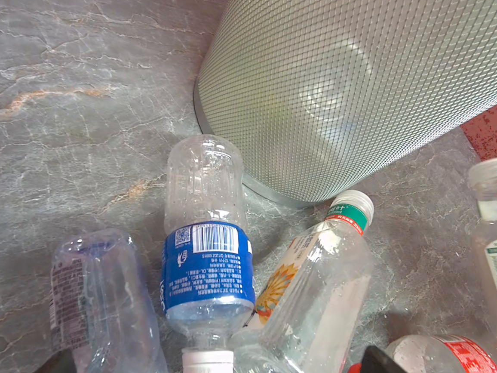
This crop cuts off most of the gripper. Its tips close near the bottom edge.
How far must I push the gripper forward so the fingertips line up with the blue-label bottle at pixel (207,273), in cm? 7.5
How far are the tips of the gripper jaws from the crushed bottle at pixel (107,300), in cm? 8.0
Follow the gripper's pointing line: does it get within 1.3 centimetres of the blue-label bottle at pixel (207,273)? No.
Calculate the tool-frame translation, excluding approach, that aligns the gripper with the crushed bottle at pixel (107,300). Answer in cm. left by 5.6, then down by 2.4
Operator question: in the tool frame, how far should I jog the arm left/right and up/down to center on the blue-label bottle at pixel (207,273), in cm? left by 0.4, then down by 2.7
